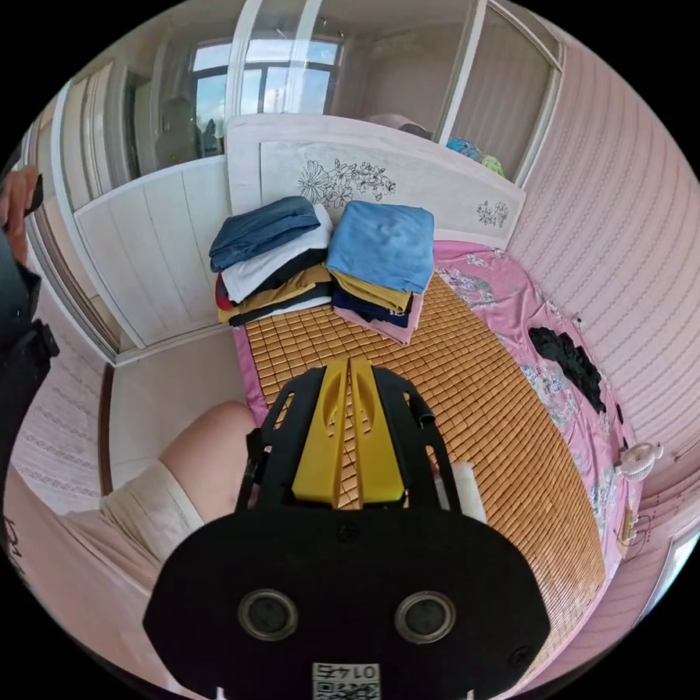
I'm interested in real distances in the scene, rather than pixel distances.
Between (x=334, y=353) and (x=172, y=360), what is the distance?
1.222 m

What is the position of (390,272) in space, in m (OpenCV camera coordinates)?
(0.105, -0.201, 0.546)

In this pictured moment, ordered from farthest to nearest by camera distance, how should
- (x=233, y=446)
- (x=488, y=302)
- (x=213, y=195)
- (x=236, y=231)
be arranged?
(x=488, y=302), (x=213, y=195), (x=236, y=231), (x=233, y=446)

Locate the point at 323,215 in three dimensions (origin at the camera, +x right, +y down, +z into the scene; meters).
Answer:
(-0.081, -0.412, 0.602)

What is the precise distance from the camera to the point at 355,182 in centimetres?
77.6

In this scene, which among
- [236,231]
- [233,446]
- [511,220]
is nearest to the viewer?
[233,446]

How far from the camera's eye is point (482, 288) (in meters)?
1.036

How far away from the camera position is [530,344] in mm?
852

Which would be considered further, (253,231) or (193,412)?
(193,412)

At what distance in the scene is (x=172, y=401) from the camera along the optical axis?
1034mm

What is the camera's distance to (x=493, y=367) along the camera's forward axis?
2.357ft

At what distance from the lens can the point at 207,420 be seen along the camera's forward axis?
39.6cm

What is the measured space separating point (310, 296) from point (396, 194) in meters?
0.700

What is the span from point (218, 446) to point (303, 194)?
0.895m

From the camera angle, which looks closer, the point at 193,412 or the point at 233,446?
the point at 233,446

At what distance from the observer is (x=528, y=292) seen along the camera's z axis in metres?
1.170

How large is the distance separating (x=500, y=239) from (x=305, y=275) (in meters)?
1.707

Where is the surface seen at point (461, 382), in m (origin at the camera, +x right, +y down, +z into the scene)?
(0.364, 0.101, 0.654)

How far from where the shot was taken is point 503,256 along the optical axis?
1397 mm

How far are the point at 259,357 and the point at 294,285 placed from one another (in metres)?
0.225

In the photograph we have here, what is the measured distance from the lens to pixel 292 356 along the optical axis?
607 millimetres

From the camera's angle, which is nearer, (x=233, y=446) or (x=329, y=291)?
(x=233, y=446)

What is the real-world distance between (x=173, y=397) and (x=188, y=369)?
0.657ft
